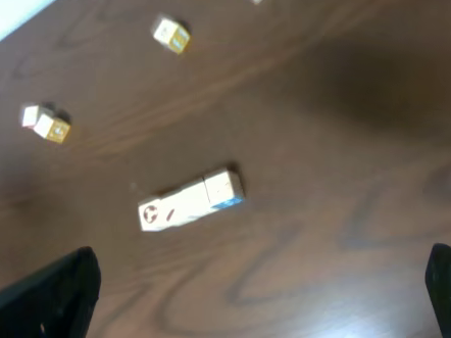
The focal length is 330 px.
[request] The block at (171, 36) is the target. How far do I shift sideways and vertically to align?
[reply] Left: 4.4 inches, then up: 1.2 inches.
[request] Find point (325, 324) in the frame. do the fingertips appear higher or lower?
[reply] Higher.
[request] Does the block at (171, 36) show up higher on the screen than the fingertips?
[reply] Yes.
